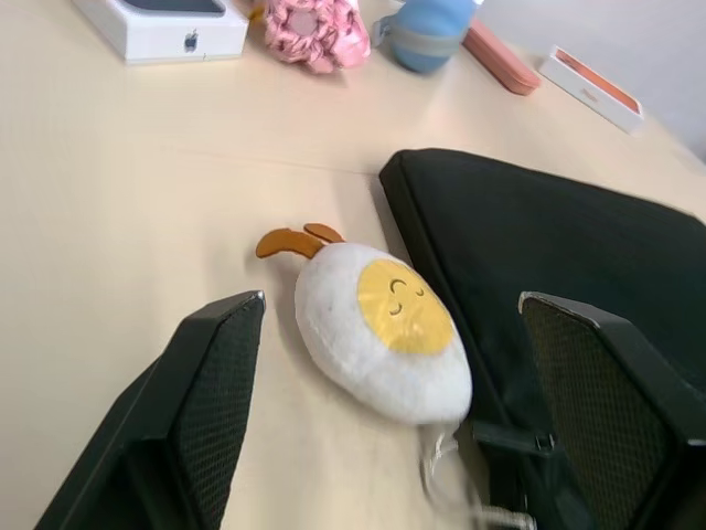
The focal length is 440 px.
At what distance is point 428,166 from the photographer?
288mm

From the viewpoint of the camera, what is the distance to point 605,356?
6.9 cm

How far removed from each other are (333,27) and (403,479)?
1.064 feet

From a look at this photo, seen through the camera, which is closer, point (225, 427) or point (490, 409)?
point (225, 427)

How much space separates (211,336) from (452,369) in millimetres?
127

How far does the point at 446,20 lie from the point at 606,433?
1.436 feet

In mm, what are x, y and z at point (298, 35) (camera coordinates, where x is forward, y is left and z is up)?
(339, 43, 178)

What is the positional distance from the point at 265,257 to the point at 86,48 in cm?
20.0

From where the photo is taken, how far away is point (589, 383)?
0.241 feet

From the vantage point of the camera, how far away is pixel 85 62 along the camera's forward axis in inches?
10.78

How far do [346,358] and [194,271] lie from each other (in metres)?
0.086

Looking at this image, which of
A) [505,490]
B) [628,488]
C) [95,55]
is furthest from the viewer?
[95,55]

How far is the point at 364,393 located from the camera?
0.170m

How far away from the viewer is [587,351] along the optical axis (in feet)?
0.245

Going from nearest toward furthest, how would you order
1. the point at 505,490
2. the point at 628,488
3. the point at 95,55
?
the point at 628,488
the point at 505,490
the point at 95,55

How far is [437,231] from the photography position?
24.5cm

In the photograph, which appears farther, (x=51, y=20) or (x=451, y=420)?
(x=51, y=20)

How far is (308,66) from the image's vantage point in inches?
15.25

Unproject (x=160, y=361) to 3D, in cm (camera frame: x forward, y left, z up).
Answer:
(6.9, 3.1, -1.6)

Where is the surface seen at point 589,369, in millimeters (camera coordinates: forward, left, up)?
(74, -41, -18)

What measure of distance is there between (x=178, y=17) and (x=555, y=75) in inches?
23.23

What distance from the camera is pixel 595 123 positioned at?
0.630 meters

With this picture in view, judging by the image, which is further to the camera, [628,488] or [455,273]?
[455,273]
